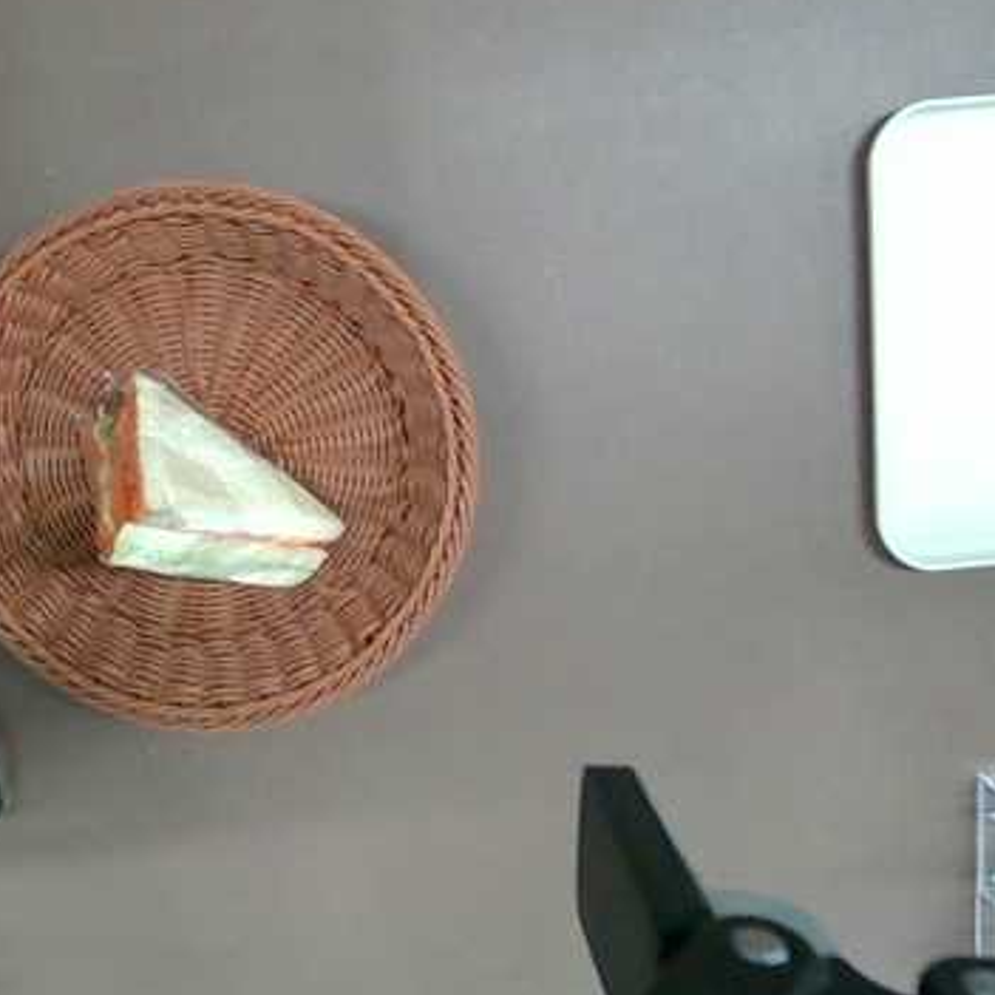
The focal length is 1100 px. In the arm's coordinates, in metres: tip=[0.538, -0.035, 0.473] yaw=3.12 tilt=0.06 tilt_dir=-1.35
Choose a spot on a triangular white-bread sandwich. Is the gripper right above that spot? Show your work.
Triangular white-bread sandwich: pixel (191, 500)
Going straight down, the gripper lands at: (333, 434)
Offset right in the image ~ -0.067 m
Offset up in the image ~ -0.020 m
Image right, in the arm's axes = (cos(yaw), sin(yaw)) = (cos(3.12), sin(3.12)) = (-1.000, 0.022)
Image up, in the arm's axes = (-sin(yaw), cos(yaw)) = (-0.022, -1.000)
Move = offset right * image right + offset up * image up = -0.067 * (-1.000, 0.022) + (-0.020) * (-0.022, -1.000) = (0.067, 0.019) m
Target = tip + move = (0.538, -0.035) + (0.067, 0.019) = (0.605, -0.016) m
Length of the move = sqrt(0.067**2 + 0.019**2) = 0.070 m
Lined up (within 0.02 m)? 0.070 >= 0.02, so no
